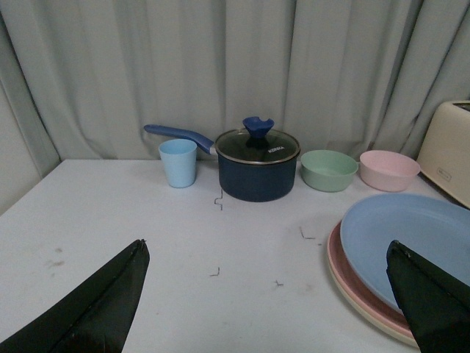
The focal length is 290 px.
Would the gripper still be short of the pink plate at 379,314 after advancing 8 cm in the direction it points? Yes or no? yes
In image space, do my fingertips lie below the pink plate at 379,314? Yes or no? No.
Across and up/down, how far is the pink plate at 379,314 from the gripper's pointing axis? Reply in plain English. The sideways and vertical offset from the gripper's axis to the pink plate at 379,314 is 15.3 cm to the right and 22.3 cm down.
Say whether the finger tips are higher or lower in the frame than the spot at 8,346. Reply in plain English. In the frame, the finger tips appear higher than the spot at 8,346.
